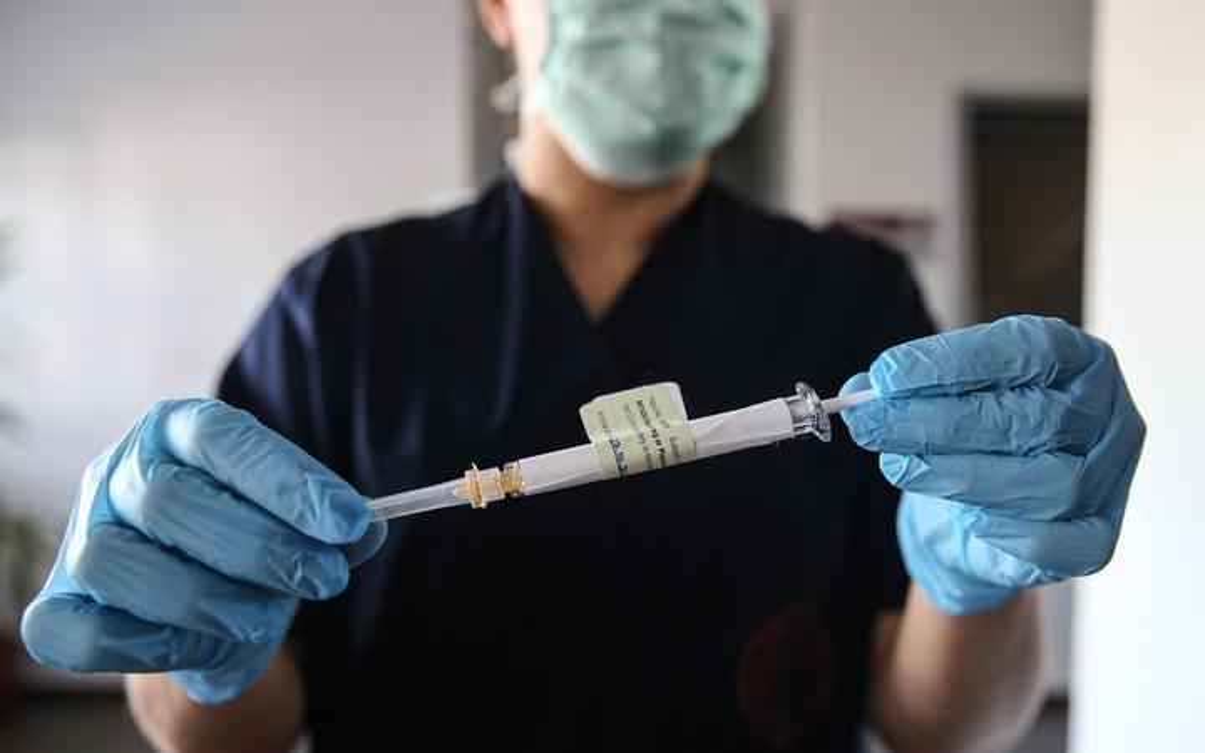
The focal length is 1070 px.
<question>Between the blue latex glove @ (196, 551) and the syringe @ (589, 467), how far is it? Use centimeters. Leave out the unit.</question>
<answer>11.7</answer>
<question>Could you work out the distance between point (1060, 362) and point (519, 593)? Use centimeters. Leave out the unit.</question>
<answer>23.5</answer>
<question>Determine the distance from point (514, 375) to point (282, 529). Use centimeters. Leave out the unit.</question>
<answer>15.9</answer>
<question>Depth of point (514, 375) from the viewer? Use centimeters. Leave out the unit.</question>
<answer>46.2</answer>
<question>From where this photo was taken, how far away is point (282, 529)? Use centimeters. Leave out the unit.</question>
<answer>32.1</answer>
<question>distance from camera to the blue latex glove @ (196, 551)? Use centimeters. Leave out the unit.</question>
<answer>31.1</answer>
